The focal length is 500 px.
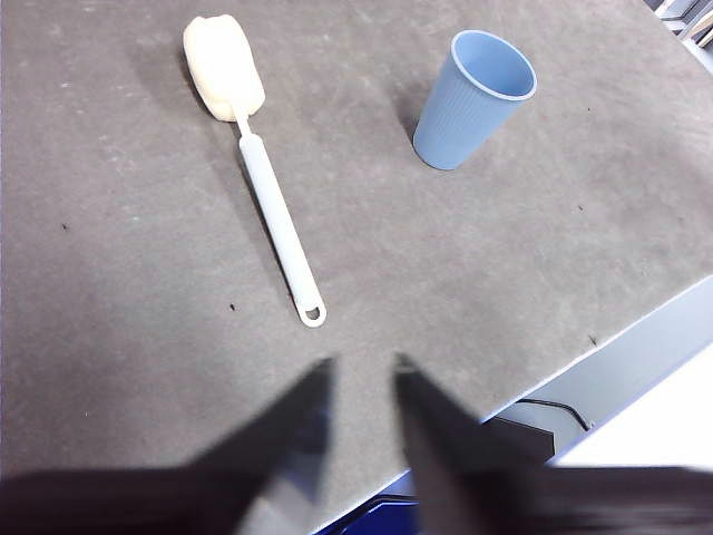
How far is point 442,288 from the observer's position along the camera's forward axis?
1.414 feet

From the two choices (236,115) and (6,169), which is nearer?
(6,169)

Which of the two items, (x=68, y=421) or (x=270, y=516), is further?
(x=68, y=421)

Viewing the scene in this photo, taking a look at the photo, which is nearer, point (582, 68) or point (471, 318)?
point (471, 318)

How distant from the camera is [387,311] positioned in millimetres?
400

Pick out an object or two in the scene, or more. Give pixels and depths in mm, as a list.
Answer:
- whole brush (253, 167): 399 mm
- counter (134, 256): 352 mm

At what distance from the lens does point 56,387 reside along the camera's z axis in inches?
11.71

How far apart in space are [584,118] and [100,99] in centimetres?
54.6

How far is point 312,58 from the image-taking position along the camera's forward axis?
525 millimetres

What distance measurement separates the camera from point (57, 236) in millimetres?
342

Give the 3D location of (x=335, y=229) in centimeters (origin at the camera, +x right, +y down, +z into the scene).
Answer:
(-2.5, -3.3, 42.4)

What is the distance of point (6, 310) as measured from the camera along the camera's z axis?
308 millimetres

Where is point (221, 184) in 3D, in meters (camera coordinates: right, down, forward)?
(-0.116, -0.068, 0.408)

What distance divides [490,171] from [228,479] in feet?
1.621

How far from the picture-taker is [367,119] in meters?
0.506

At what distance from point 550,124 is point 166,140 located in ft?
1.444

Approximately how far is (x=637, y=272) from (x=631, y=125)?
25.3 centimetres

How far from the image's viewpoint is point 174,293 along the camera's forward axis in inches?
13.74
